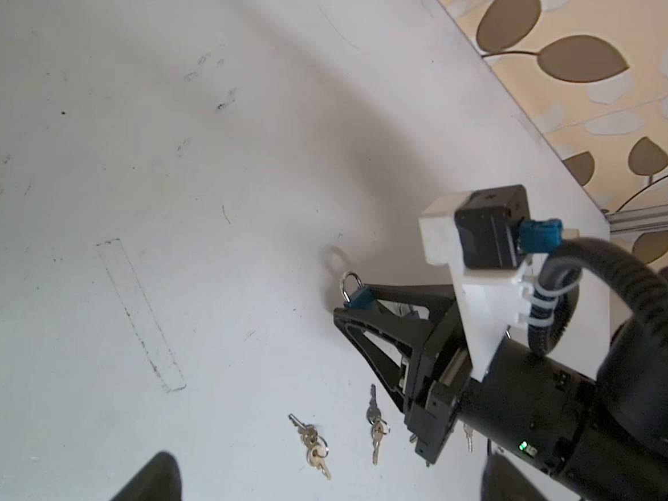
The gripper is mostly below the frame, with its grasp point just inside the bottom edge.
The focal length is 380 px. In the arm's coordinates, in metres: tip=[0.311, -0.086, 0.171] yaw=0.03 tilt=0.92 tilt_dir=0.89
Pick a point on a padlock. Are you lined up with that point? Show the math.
Padlock: pixel (354, 297)
Where the gripper would land if lowered vertically: (143, 399)
Offset right in the picture ~ 0.128 m
Offset up in the picture ~ 0.057 m
Picture right, in the arm's axes = (cos(yaw), sin(yaw)) = (cos(0.03), sin(0.03)) = (1.000, 0.030)
Picture up, in the arm's axes = (-sin(yaw), cos(yaw)) = (-0.030, 1.000)
Move = offset right * picture right + offset up * picture up = 0.128 * (1.000, 0.030) + 0.057 * (-0.030, 1.000) = (0.126, 0.061) m
Target = tip + move = (0.311, -0.086) + (0.126, 0.061) = (0.437, -0.025) m
Length of the move = sqrt(0.126**2 + 0.061**2) = 0.140 m
Lined up (within 0.02 m)? 0.140 >= 0.02, so no
